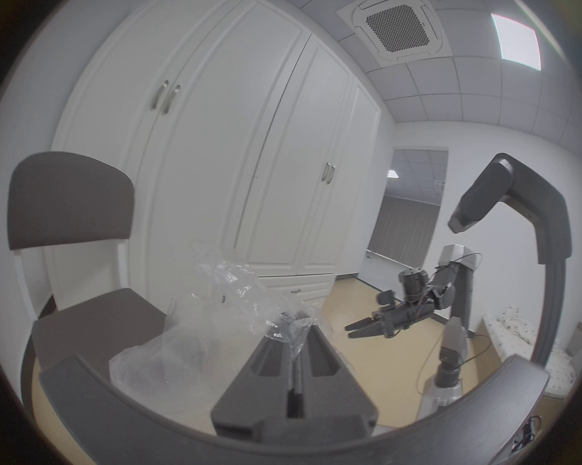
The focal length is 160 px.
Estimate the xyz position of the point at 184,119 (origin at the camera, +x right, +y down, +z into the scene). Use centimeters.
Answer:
(-35.2, -37.3, 39.9)

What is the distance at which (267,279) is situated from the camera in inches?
30.69

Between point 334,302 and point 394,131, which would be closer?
point 334,302

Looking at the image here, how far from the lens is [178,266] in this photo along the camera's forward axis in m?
0.53

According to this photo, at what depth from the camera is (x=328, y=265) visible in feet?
3.54

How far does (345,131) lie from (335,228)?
604 mm

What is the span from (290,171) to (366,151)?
26.93 inches

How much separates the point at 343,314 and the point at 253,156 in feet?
4.94

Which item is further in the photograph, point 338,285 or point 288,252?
point 338,285

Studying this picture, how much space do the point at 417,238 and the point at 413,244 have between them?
26.9 centimetres

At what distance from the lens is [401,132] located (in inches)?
84.91

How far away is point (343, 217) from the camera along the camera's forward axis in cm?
102.8

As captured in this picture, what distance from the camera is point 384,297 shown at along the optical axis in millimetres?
321

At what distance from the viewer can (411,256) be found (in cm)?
470.1

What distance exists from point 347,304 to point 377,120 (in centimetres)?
177.3

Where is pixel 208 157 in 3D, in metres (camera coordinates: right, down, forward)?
(-0.285, -0.262, 0.489)

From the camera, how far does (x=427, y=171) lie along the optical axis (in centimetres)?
318.2

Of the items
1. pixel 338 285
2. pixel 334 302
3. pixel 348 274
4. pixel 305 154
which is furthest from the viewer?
pixel 348 274

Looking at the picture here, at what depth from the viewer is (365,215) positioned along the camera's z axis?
7.534 feet

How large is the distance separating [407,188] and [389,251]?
89.46 inches

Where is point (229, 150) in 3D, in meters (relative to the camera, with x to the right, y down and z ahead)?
(-0.225, -0.297, 0.522)

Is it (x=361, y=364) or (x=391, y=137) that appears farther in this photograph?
(x=391, y=137)

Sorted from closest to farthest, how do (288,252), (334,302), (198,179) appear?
1. (198,179)
2. (288,252)
3. (334,302)
